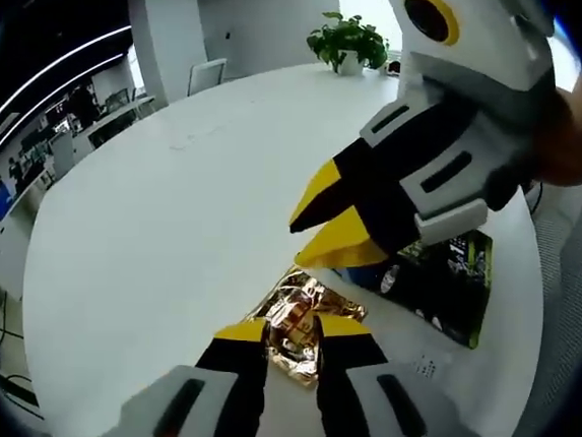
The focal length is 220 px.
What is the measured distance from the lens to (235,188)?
0.776ft

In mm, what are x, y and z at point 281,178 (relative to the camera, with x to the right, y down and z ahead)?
(-10, -46, 241)

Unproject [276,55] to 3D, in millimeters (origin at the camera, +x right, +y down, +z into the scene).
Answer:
(-168, -2150, 2233)

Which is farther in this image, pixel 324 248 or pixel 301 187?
pixel 301 187

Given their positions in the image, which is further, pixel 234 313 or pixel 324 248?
pixel 234 313

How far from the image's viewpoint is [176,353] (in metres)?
0.113

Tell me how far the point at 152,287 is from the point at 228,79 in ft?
11.923

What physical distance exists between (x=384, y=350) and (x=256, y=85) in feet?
2.913

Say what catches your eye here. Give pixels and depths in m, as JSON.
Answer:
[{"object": "white table", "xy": [157, 229], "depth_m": 0.202}, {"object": "crinkly gold foil packet", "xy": [305, 315], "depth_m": 0.132}]

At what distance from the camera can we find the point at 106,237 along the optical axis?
0.202 meters

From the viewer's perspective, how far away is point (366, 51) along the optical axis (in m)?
0.672

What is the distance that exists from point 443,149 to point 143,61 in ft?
10.507

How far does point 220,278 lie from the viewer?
157 millimetres

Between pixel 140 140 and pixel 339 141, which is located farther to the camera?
pixel 140 140

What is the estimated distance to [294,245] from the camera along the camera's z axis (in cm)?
17.4

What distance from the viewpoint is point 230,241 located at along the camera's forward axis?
183 mm

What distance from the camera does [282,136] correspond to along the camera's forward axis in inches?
12.78

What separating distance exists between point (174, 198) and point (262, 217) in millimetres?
127
